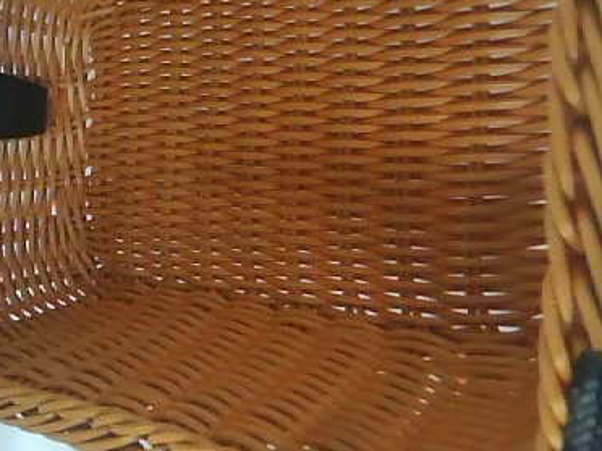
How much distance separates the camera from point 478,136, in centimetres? Around 30.7 centimetres.
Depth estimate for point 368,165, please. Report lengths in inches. 13.2 inches.
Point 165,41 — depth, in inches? Point 165,41 sits about 15.6 inches away.
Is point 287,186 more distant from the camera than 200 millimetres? yes
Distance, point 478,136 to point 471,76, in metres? Just about 0.022 metres.
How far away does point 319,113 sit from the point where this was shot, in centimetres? Depth: 34.7 centimetres.
